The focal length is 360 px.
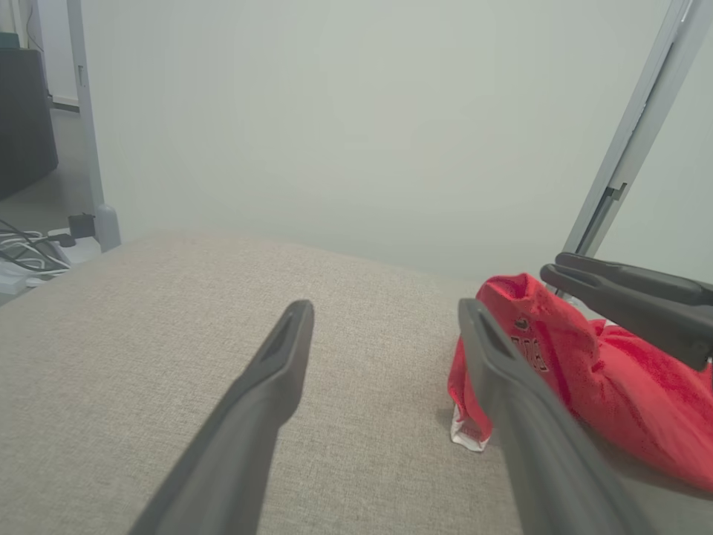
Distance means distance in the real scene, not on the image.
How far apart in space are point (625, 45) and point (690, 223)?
358mm

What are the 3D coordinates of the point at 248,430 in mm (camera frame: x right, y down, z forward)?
(-19, 29, 65)

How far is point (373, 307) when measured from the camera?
1.188ft

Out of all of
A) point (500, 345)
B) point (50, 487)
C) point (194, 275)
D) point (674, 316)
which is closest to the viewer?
point (500, 345)

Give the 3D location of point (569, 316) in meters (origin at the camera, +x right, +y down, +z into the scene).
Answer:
(0.112, 0.026, 0.182)

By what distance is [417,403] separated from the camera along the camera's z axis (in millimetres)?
256

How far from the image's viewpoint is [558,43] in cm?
57.1

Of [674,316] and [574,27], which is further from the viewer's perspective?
[574,27]

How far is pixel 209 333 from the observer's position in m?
0.298

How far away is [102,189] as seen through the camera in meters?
0.804

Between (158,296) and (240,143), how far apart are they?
461 mm

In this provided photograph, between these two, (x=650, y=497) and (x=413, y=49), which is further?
(x=413, y=49)

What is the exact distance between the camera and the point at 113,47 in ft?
2.225

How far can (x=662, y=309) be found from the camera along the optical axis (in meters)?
0.162

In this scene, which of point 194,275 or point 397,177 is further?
point 397,177

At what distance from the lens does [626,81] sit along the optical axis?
57.3 cm

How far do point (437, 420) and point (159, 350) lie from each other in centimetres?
20.6

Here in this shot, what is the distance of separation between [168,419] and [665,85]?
826 millimetres

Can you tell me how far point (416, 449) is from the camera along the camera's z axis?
0.223 metres

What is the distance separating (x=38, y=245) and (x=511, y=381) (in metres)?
1.371

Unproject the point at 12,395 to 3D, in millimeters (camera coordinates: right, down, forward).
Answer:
(-211, 79, 231)

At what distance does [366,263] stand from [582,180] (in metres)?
0.471

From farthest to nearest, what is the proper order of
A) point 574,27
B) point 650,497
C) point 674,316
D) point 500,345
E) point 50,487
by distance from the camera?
point 574,27
point 650,497
point 50,487
point 674,316
point 500,345
